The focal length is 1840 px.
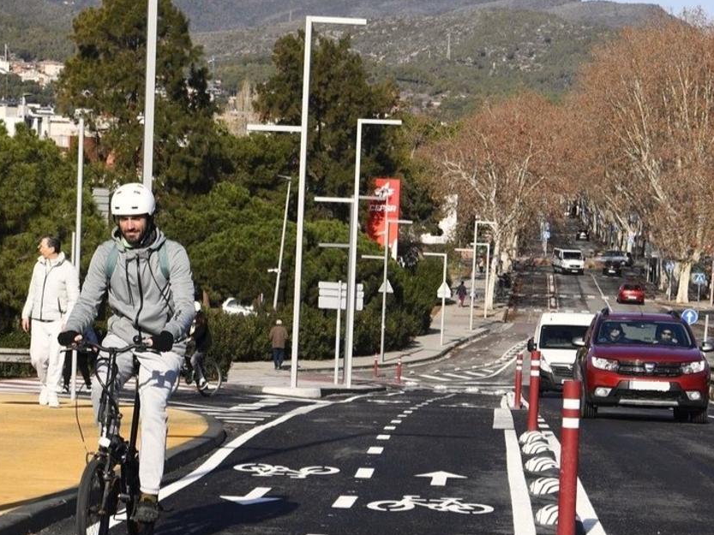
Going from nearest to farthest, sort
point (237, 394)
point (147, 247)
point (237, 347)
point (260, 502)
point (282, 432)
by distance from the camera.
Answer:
point (147, 247)
point (260, 502)
point (282, 432)
point (237, 394)
point (237, 347)

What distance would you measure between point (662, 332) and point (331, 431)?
8.43 m

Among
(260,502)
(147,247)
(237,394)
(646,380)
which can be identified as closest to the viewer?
(147,247)

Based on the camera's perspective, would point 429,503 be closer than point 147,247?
No

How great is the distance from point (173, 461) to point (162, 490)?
174 cm

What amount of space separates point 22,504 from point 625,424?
592 inches

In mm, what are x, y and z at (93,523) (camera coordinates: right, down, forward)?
(-1453, 1416, 10228)

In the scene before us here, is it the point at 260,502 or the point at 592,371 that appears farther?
the point at 592,371

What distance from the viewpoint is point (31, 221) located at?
70.5m

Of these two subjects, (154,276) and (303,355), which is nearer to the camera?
(154,276)

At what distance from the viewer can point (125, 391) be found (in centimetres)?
2937

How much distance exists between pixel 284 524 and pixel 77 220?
3510cm

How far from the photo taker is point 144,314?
36.8 ft

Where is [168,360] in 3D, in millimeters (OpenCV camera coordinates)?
(-1128, 559, 11060)

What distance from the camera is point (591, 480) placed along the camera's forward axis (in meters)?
16.2

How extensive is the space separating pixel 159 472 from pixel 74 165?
66158mm

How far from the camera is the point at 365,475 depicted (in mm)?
16043

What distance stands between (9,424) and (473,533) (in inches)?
308

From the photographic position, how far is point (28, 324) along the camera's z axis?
21535mm

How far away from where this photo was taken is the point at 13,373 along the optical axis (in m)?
40.6

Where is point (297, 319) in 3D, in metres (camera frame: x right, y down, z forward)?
(-1.25, 1.09, 38.61)

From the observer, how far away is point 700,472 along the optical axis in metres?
17.3

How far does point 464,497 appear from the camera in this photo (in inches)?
571
